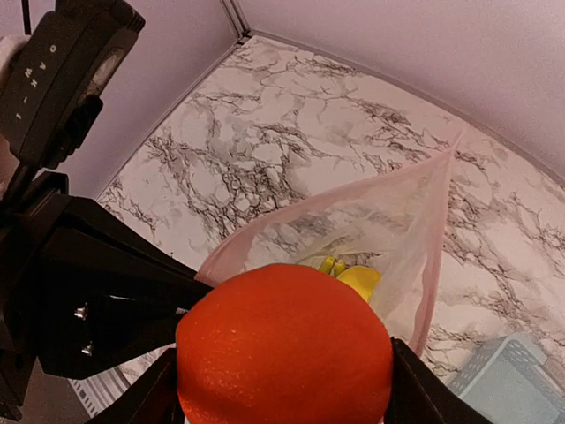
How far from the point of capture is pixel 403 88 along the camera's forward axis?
1.615 ft

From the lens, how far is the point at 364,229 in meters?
0.419

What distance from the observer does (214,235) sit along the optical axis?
0.478 meters

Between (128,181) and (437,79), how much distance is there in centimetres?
62.5

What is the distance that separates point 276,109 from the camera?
0.544 meters

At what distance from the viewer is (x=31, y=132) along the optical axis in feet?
0.200

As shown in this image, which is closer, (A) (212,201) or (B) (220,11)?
(A) (212,201)

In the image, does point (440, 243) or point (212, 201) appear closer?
point (440, 243)

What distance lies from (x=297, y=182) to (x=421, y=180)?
0.629ft

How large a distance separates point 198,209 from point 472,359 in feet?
1.570

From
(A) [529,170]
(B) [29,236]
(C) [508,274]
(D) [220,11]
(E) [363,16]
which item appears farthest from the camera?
(D) [220,11]

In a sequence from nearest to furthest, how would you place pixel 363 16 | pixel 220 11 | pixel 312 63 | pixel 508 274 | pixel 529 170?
pixel 508 274
pixel 529 170
pixel 363 16
pixel 312 63
pixel 220 11

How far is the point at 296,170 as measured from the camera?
48.3 cm

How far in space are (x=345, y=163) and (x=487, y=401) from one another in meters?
0.412

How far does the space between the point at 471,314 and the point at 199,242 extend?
421 millimetres

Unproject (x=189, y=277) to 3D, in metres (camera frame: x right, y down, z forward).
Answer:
(-0.034, 0.027, 0.114)

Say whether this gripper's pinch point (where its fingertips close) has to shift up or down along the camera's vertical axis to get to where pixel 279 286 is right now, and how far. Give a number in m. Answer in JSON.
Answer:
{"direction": "up", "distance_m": 0.029}

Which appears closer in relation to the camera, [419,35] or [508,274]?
[508,274]

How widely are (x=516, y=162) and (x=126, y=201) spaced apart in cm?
71.5

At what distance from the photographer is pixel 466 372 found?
0.944 feet

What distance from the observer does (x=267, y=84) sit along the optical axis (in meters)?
0.575

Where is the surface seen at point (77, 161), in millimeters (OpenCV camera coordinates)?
(-424, -103, 553)

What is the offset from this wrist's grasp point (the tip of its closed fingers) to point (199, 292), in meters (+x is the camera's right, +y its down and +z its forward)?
(-0.031, -0.020, 0.019)

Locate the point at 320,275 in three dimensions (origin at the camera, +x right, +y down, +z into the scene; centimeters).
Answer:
(1.4, 2.1, 9.4)

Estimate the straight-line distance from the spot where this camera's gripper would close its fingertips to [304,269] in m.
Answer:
0.034

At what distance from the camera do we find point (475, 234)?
1.211 feet

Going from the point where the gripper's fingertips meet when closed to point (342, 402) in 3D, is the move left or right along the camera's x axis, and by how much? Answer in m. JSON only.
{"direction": "right", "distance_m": 0.017}
